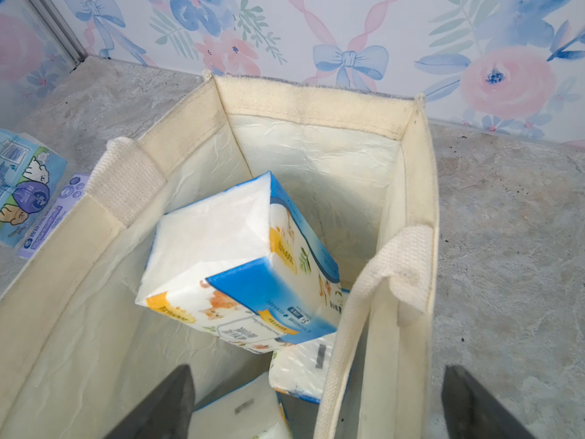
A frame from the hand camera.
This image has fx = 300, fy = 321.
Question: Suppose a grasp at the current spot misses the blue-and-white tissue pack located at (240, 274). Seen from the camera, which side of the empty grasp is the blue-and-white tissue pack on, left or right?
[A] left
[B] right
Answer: [A] left

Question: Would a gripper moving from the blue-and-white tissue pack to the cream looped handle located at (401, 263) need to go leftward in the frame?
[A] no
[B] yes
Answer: [A] no

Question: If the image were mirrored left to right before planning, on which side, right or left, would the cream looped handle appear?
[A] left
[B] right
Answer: [A] left

